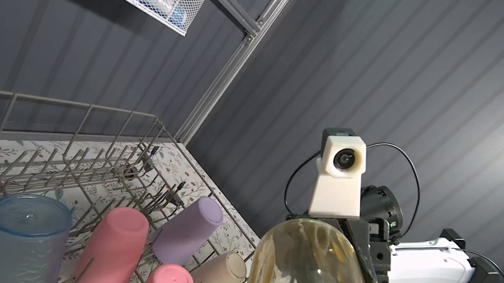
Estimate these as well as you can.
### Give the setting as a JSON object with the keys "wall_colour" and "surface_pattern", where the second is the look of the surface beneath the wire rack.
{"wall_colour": "grey", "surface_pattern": "speckled"}

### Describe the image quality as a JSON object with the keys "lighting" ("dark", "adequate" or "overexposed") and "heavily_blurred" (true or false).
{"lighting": "adequate", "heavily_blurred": false}

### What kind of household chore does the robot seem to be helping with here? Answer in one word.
Dishes

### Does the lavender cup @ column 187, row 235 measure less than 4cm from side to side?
Nope

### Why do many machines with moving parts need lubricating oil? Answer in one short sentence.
Oil reduces friction and wear between the moving parts.

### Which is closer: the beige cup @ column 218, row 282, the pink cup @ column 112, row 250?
The pink cup

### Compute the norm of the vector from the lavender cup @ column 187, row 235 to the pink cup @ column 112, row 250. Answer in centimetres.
Around 13.7cm

